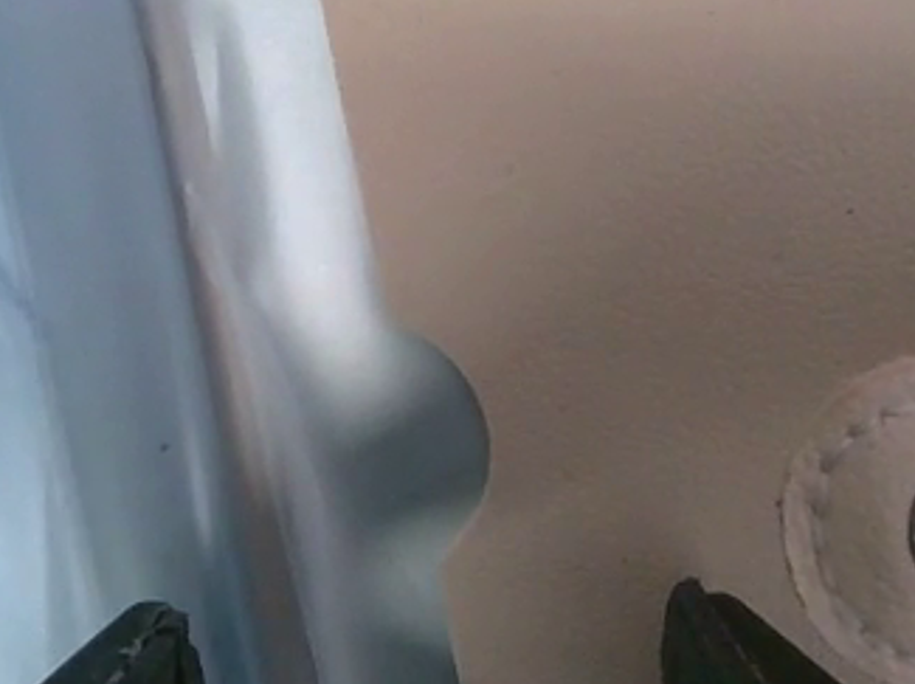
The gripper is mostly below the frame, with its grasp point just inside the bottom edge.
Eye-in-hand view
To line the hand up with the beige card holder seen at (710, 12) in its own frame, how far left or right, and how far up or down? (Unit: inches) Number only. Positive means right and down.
(0.9, -2.1)
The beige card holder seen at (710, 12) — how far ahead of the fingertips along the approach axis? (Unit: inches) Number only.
0.7
